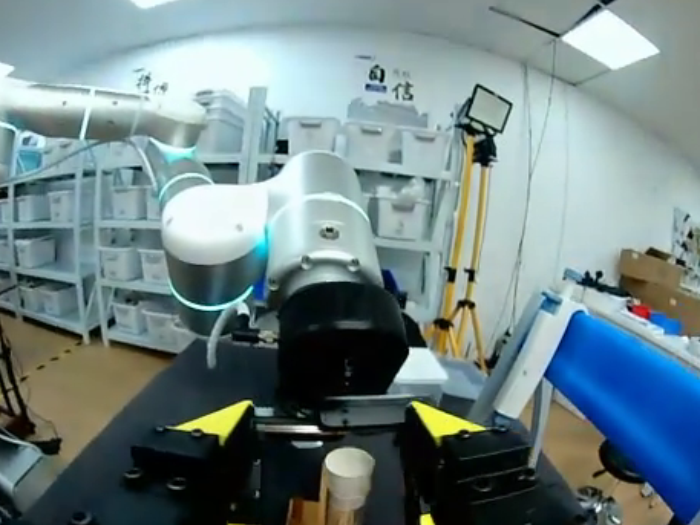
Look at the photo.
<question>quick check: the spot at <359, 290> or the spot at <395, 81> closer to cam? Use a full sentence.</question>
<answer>Between the spot at <359, 290> and the spot at <395, 81>, the one that comes first in depth is the spot at <359, 290>.</answer>
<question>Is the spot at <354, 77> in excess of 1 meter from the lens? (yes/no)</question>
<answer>Yes</answer>
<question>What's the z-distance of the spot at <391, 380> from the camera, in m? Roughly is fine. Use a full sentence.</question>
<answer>The z-distance from the camera to the spot at <391, 380> is 0.2 meters.</answer>
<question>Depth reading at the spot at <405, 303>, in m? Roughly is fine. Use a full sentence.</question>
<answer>As far as I can tell, the spot at <405, 303> is 1.9 meters from the camera.</answer>
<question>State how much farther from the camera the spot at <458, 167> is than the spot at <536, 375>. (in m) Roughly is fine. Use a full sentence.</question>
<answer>The front-to-back separation from the spot at <536, 375> back to the spot at <458, 167> is 1.5 meters.</answer>
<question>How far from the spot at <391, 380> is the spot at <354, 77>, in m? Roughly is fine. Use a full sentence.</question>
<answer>Going straight from the spot at <354, 77> to the spot at <391, 380> covers 2.5 meters.</answer>
